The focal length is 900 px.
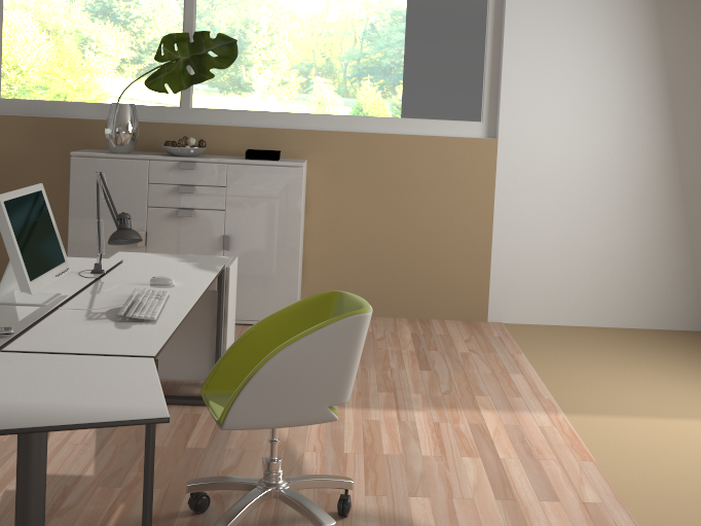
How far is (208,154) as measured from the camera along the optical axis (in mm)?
6296

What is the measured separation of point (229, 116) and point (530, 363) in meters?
2.66

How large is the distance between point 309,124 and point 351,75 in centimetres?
45

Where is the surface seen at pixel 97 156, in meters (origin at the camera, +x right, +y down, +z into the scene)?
(-1.66, -0.70, 5.98)

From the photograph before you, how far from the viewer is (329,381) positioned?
3.19 meters

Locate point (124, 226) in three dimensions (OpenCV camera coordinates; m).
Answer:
(-0.93, -0.15, 3.78)

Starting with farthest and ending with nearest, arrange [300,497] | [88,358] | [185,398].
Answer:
[185,398]
[300,497]
[88,358]

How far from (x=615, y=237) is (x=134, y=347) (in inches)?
168

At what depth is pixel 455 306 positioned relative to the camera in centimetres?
650

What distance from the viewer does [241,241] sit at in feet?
19.8

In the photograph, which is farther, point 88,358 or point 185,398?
point 185,398

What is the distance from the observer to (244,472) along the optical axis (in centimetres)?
384

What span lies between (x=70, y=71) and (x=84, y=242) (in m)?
1.25

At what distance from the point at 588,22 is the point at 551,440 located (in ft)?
10.4

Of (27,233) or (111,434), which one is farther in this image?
(111,434)

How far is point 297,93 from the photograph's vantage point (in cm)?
634

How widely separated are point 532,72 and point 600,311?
5.82ft

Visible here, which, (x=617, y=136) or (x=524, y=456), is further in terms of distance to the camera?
(x=617, y=136)

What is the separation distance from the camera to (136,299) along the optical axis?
3627 mm

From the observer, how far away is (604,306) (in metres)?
6.50

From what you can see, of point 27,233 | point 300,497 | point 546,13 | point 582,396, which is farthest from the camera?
point 546,13

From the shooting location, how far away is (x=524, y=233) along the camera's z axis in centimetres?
641

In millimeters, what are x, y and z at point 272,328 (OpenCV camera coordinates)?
(-286, 239, 3431)
